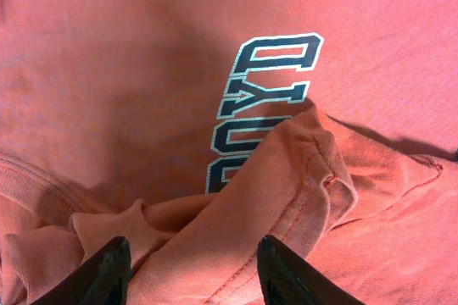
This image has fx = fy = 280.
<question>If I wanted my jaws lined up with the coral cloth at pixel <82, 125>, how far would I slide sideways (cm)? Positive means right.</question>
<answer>-5.8</answer>
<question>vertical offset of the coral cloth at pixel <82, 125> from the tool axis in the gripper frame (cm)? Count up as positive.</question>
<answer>2.2</answer>
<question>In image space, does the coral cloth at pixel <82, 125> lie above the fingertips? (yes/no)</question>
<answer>Yes</answer>
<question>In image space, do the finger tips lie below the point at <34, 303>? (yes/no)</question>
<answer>No</answer>
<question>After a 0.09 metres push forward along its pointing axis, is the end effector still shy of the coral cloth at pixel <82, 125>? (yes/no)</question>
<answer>No</answer>
